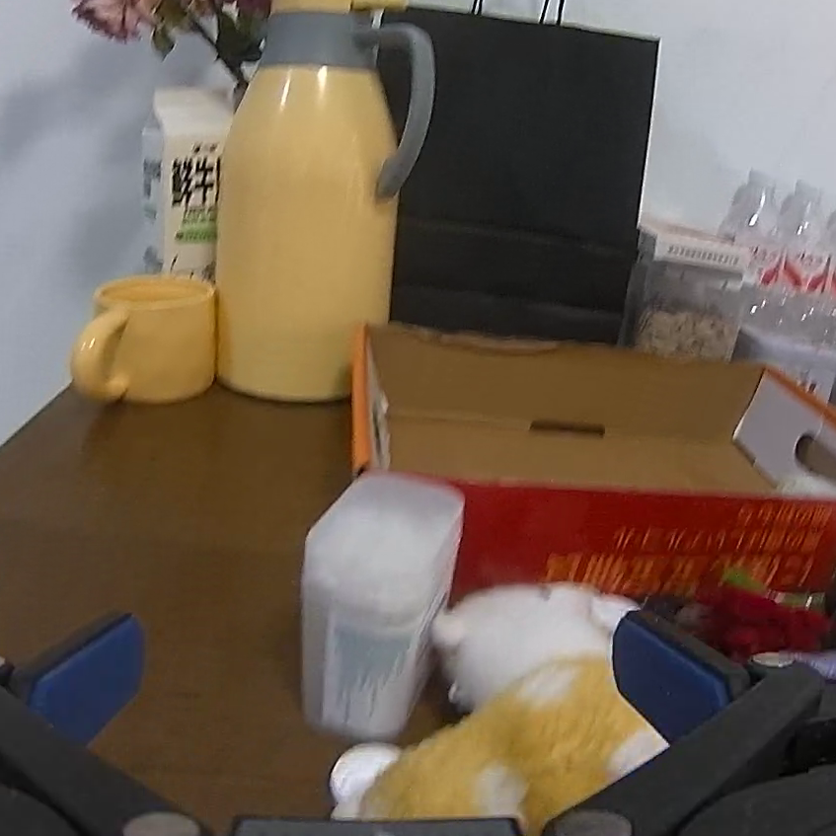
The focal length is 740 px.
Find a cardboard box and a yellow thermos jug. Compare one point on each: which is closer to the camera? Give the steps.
Cardboard box: at (644, 508), depth ≈ 31.5 cm
Yellow thermos jug: at (315, 170), depth ≈ 49.2 cm
Depths: 31.5 < 49.2
Closer to the camera: cardboard box
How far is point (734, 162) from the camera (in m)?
0.70
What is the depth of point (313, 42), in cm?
47.6
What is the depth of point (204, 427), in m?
0.50
